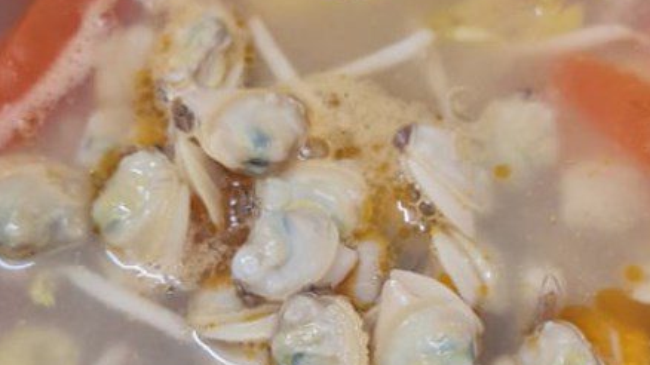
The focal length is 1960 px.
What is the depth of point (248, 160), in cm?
29.7
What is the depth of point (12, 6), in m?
0.33
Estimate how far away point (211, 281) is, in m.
0.29
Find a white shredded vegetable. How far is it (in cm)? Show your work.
Pixel: (128, 303)
Endpoints: (64, 269), (192, 337)
Span in the image = sqrt((192 - 64)^2 + (337 - 269)^2) = 145 px
Physical span ≈ 2.2 cm
Distance from the camera = focal length * physical span / span in the image = 1960 * 2.2 / 145 = 29.7 cm
